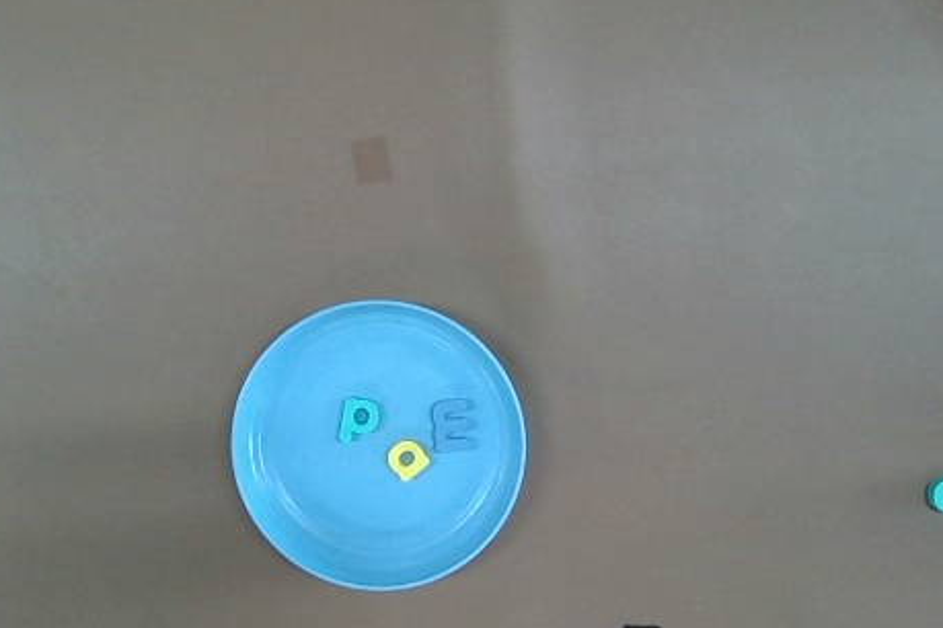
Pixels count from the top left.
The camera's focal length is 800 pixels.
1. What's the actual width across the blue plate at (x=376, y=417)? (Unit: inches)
7.7 inches
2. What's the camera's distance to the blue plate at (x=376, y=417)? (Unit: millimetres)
547 millimetres
